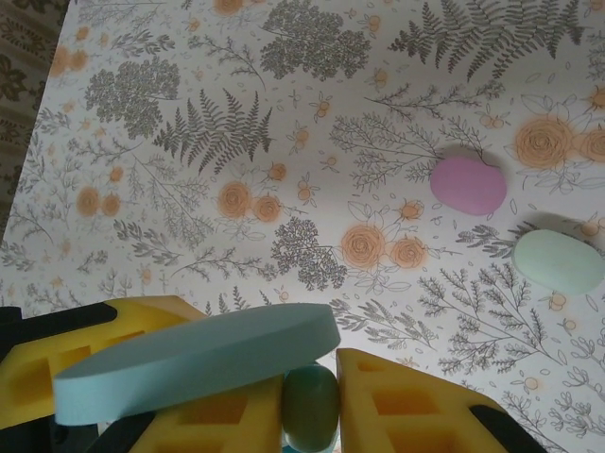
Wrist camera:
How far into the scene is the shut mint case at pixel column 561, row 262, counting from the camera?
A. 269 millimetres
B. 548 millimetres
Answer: A
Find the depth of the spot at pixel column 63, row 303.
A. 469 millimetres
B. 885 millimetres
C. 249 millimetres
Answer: A
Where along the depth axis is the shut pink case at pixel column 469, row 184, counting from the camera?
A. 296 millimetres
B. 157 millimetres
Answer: A
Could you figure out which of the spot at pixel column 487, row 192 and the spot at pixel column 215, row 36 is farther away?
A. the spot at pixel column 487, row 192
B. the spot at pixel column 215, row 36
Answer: B
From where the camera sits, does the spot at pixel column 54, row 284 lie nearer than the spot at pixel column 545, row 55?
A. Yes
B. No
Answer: B
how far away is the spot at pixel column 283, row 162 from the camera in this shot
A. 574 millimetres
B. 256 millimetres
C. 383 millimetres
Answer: C
